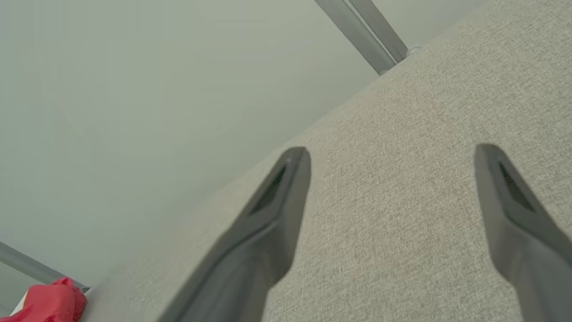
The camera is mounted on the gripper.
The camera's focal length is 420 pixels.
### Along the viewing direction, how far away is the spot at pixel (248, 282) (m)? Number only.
0.076

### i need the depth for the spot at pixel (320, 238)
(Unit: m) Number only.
0.315

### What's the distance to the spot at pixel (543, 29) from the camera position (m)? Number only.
0.277

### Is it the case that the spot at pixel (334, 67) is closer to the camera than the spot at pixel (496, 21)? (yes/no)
no

